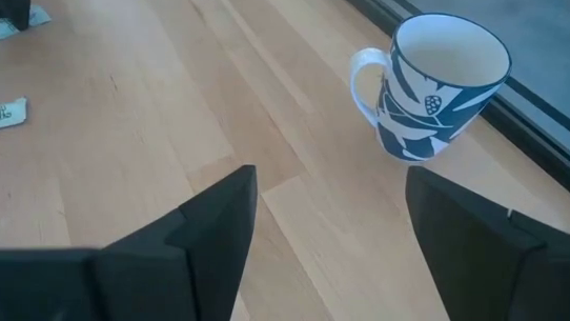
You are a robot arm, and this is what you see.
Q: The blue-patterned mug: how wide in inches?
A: 4.7
